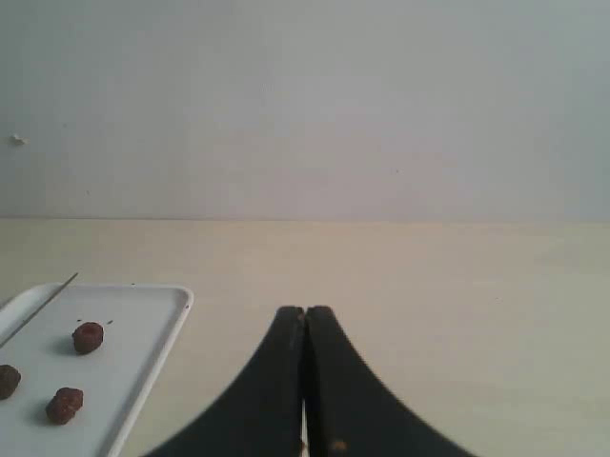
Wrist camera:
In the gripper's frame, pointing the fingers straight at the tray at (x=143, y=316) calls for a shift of 16 centimetres left and 20 centimetres down.
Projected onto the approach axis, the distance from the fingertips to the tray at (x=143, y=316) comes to 32 centimetres.
